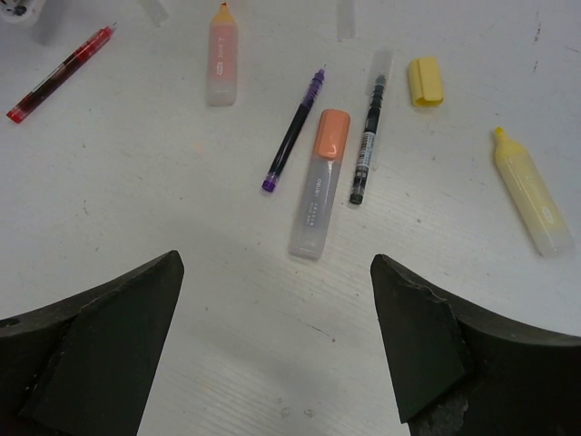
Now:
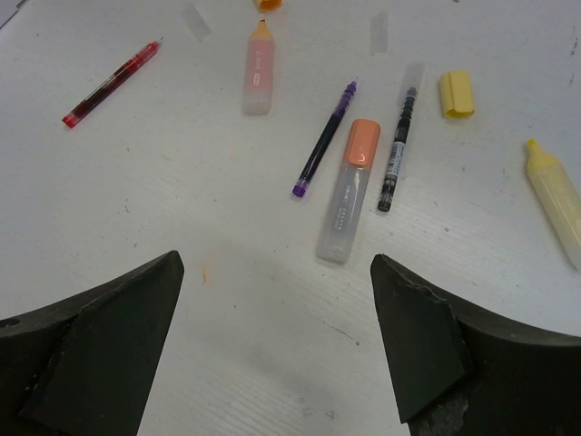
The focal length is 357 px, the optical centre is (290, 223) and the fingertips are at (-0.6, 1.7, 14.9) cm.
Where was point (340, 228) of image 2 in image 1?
[312, 223]
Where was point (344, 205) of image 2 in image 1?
[315, 200]
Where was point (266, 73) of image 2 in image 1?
[230, 61]
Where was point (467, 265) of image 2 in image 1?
[439, 256]
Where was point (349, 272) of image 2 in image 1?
[322, 267]
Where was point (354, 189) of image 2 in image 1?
[325, 183]
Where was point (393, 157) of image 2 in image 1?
[364, 148]
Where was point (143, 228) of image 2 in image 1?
[105, 231]
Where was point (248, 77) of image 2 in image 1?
[210, 66]
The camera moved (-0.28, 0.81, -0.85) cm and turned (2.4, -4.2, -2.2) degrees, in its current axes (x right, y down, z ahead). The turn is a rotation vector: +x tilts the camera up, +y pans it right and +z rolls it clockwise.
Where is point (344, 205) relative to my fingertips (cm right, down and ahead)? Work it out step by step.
Match in image 1: (315, 200)
Lens distortion: small
Corrected for the turn = (315, 200) rotated by (-2.4, 4.2, 2.2) degrees = (342, 216)
Parallax in y = 216 - 205 = 11 px
Pixels from centre = 216 - 223 = -7 px
Depth = (focal length * move down - pixels from centre * move ahead) / parallax = (357 * 0.81 - (-7) * (-0.85)) / 11 = (289.17 - 5.95) / 11 = 283.22 / 11 = 25.7 cm
Right of the camera = (x - centre x) * depth / focal length = (344 - 290) * 25.7 / 357 = 3.9 cm
Down from the camera = (y - centre y) * depth / focal length = (205 - 223) * 25.7 / 357 = -1.3 cm
Offset = (right, down, depth) - fingertips = (3.9, -1.3, 25.7) - (-0.6, 1.7, 14.9) = (4.5, -3.0, 10.8) cm
If I closed now, would that point be between the fingertips? no
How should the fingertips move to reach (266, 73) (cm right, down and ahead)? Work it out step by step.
Match in image 1: (230, 61)
Lens distortion: small
Corrected for the turn = (230, 61) rotated by (-2.4, 4.2, 2.2) degrees = (263, 78)
Parallax in y = 78 - 73 = 5 px, too small to triangulate
Depth ~ 31.1 cm
Right of the camera = (x - centre x) * depth / focal length = (266 - 290) * 31.1 / 357 = -2.1 cm
Down from the camera = (y - centre y) * depth / focal length = (73 - 223) * 31.1 / 357 = -13.1 cm
Offset = (right, down, depth) - fingertips = (-2.1, -13.1, 31.1) - (-0.6, 1.7, 14.9) = (-1.5, -14.8, 16.2) cm
If I closed now, would that point be between the fingertips? no
